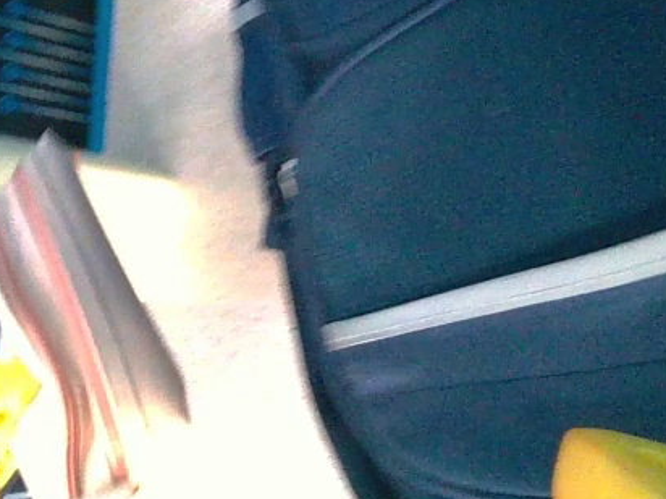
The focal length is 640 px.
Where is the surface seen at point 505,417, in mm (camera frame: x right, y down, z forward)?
(47, 46, 181)

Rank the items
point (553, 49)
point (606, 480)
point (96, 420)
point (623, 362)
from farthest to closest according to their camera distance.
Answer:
1. point (96, 420)
2. point (553, 49)
3. point (623, 362)
4. point (606, 480)

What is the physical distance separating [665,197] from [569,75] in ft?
0.141

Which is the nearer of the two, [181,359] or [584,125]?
[584,125]

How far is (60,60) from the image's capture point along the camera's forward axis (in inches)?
27.35

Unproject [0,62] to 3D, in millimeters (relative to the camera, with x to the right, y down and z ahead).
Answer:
(-365, -206, 653)

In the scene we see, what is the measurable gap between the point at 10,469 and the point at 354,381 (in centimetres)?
18.9

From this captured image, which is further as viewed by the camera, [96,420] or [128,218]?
[128,218]

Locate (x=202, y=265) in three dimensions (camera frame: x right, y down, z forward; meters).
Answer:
(-0.103, 0.013, 0.492)

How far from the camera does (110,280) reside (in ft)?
0.849

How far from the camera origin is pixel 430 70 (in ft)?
0.687

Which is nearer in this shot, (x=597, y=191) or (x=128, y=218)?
(x=597, y=191)

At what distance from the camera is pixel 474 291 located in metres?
0.189

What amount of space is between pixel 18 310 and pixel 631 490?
0.248 meters

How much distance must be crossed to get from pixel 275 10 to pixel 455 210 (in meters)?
0.133

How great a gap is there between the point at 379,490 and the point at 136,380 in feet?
0.324

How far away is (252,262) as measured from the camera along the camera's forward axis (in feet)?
1.448

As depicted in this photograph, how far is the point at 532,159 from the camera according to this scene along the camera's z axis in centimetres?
18.2

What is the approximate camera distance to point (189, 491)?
1.575 ft

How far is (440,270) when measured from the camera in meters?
0.199

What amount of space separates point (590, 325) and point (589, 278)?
12mm

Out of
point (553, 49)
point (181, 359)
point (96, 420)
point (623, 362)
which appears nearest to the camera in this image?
point (623, 362)

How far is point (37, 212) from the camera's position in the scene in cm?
28.5
